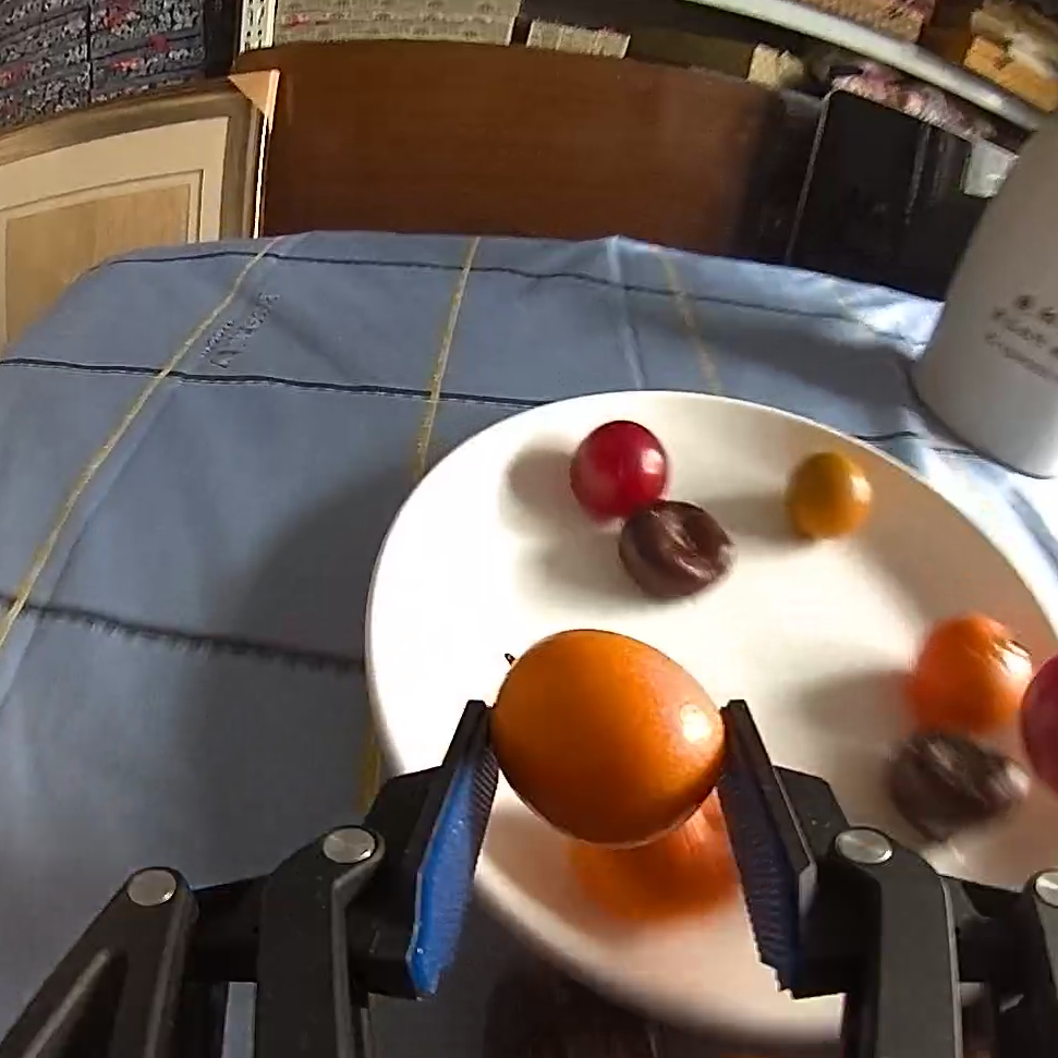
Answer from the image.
<question>Given the orange at 604,734, is the white plate at 489,562 down or up from it in the picture?</question>
<answer>up</answer>
<question>With the red fruit at 616,464 as the reference, is the orange at 604,734 down or up on screen?</question>
<answer>down</answer>
<question>versus the orange at 604,734, is the white plate at 489,562 farther or closer in camera depth?</question>
<answer>farther</answer>
<question>Is the orange at 604,734 less wide than 5.2 cm? True or false?</question>
<answer>true</answer>
<question>Look at the orange at 604,734. Is the red fruit at 616,464 closer to the camera than that, or farther?</question>
<answer>farther</answer>
